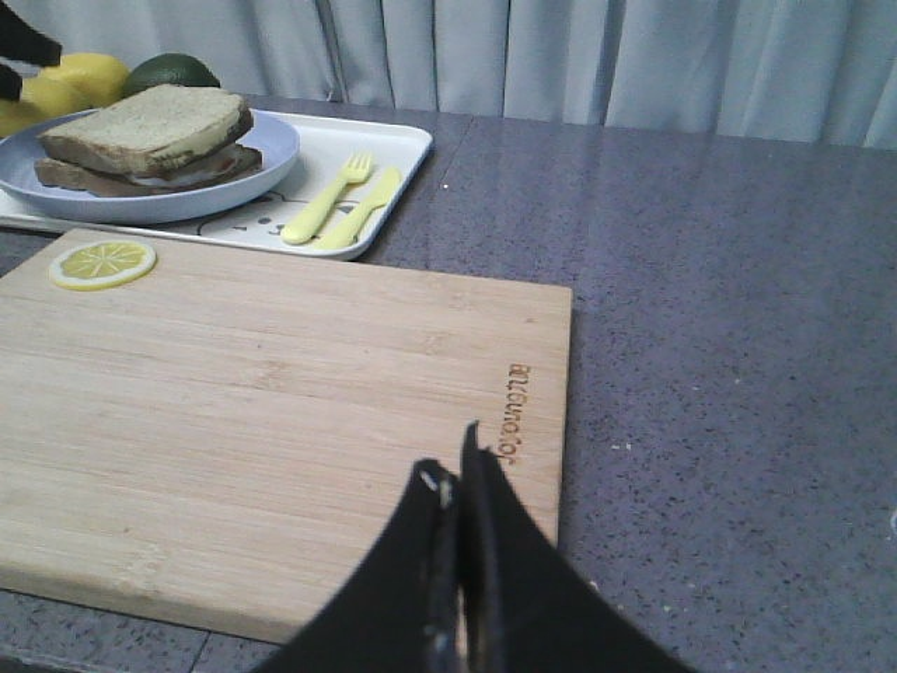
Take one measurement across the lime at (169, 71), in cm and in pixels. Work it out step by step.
Real span ≈ 7.2 cm
Endpoints: (129, 76), (208, 68)
Span in the image = √((208 − 129)² + (76 − 68)²) = 79 px
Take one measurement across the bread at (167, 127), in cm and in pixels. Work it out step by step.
Real span ≈ 12.3 cm
Endpoints: (77, 164), (241, 98)
Span in the image = √((241 − 77)² + (164 − 98)²) = 177 px
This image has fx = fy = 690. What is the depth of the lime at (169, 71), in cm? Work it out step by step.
Distance = focal length × real span / span in the image = 690 × 7.2 / 79 = 62.9 cm
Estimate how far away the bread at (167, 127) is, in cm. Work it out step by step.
Distance = focal length × real span / span in the image = 690 × 12.3 / 177 = 47.9 cm
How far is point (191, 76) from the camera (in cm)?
63.3
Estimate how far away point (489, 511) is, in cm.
9.2
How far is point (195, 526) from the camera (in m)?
0.26
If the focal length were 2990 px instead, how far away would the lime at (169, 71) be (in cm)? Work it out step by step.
Distance = focal length × real span / span in the image = 2990 × 7.2 / 79 = 272.5 cm
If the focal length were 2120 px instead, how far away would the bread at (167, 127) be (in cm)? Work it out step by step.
Distance = focal length × real span / span in the image = 2120 × 12.3 / 177 = 147.3 cm
